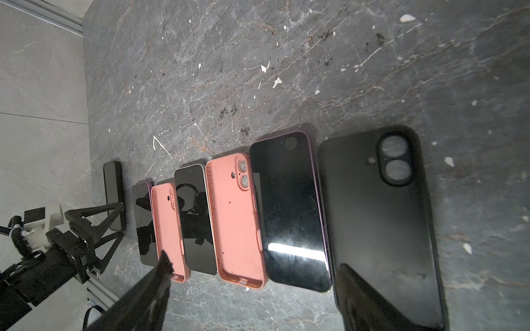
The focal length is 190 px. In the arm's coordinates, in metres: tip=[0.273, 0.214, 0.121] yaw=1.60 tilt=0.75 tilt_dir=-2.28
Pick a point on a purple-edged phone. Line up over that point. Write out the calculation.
Purple-edged phone: pixel (291, 228)
Going straight down, the gripper lands at: (312, 221)
Error right in the picture ≈ -0.023 m
Error up in the picture ≈ -0.010 m
Picture right, in the arm's axes = (cos(yaw), sin(yaw)) = (cos(1.60), sin(1.60)) = (-0.029, 1.000)
Picture up, in the arm's axes = (-sin(yaw), cos(yaw)) = (-1.000, -0.029)
Move = error right · picture right + error up · picture up = -0.023 · (-0.029, 1.000) + (-0.010) · (-1.000, -0.029) = (0.011, -0.023) m
Goal = tip + move = (0.273, 0.214) + (0.011, -0.023) = (0.284, 0.191) m
Distance to move = √(0.011² + (-0.023)²) = 0.025 m
Lined up to begin with (within 0.02 m)? 0.025 ≥ 0.02, so no
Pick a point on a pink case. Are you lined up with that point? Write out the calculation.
Pink case: pixel (230, 198)
Going straight down, the gripper lands at: (312, 221)
Error right in the picture ≈ -0.106 m
Error up in the picture ≈ 0.012 m
Picture right, in the arm's axes = (cos(yaw), sin(yaw)) = (cos(1.60), sin(1.60)) = (-0.029, 1.000)
Picture up, in the arm's axes = (-sin(yaw), cos(yaw)) = (-1.000, -0.029)
Move = error right · picture right + error up · picture up = -0.106 · (-0.029, 1.000) + 0.012 · (-1.000, -0.029) = (-0.009, -0.106) m
Goal = tip + move = (0.273, 0.214) + (-0.009, -0.106) = (0.264, 0.108) m
Distance to move = √((-0.009)² + (-0.106)²) = 0.106 m
Lined up (within 0.02 m)? 0.106 ≥ 0.02, so no
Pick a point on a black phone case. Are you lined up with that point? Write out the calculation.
Black phone case: pixel (378, 215)
Going straight down, the gripper lands at: (312, 221)
Error right in the picture ≈ 0.053 m
Error up in the picture ≈ 0.011 m
Picture right, in the arm's axes = (cos(yaw), sin(yaw)) = (cos(1.60), sin(1.60)) = (-0.029, 1.000)
Picture up, in the arm's axes = (-sin(yaw), cos(yaw)) = (-1.000, -0.029)
Move = error right · picture right + error up · picture up = 0.053 · (-0.029, 1.000) + 0.011 · (-1.000, -0.029) = (-0.013, 0.053) m
Goal = tip + move = (0.273, 0.214) + (-0.013, 0.053) = (0.260, 0.267) m
Distance to move = √((-0.013)² + 0.053²) = 0.055 m
Lined up (within 0.02 m)? 0.055 ≥ 0.02, so no
